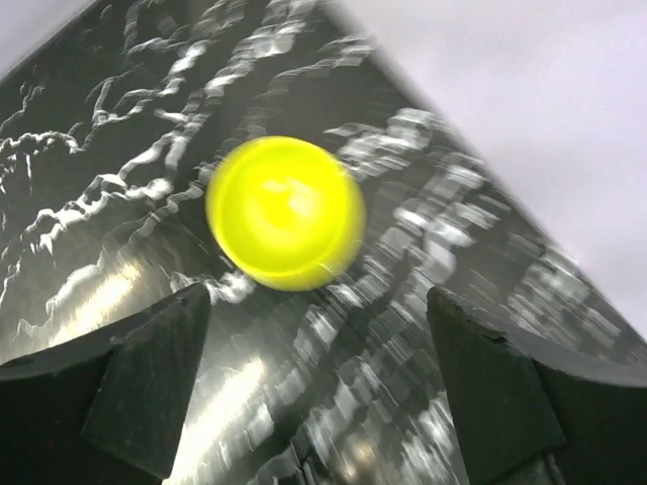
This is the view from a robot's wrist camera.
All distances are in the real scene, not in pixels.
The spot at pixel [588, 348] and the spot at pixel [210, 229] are 430 millimetres apart.
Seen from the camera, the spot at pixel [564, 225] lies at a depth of 404 millimetres.
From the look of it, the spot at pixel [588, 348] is 441 millimetres from the camera.
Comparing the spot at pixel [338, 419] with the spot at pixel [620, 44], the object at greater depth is the spot at pixel [338, 419].
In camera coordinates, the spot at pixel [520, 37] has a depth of 278 millimetres.
